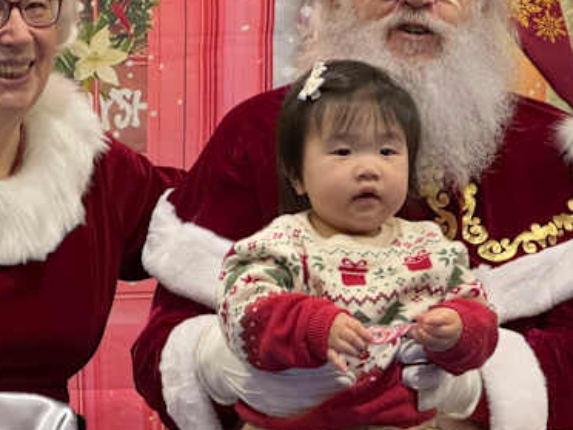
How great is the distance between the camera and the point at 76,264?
8.12ft

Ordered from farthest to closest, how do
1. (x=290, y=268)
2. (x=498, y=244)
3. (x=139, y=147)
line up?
(x=139, y=147)
(x=498, y=244)
(x=290, y=268)

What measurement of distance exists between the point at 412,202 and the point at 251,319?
2.19ft

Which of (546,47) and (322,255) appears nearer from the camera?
(322,255)

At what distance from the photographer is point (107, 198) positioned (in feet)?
8.57

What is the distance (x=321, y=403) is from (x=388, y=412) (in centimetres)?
11

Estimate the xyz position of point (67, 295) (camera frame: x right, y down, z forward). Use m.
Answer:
(-0.42, 0.15, 2.46)

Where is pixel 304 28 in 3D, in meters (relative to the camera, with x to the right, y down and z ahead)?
(0.05, -0.50, 3.54)

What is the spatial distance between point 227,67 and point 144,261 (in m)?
1.10

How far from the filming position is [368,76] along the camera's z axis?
7.22 ft

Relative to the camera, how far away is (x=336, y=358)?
192 cm

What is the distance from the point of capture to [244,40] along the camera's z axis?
3550 mm

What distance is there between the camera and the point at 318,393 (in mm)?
2095

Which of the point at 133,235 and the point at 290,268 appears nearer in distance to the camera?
the point at 290,268

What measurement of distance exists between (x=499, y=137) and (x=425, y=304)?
620 mm

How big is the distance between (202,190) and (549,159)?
69 centimetres

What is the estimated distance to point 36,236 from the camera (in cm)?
241

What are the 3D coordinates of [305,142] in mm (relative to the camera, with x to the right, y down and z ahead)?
(32, -122, 2209)

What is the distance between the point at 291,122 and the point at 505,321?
613 mm

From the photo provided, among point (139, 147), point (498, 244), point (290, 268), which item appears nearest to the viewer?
point (290, 268)

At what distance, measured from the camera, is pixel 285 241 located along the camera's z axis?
2.11 meters

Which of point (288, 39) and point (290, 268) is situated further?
point (288, 39)

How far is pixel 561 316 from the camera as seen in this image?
250 cm
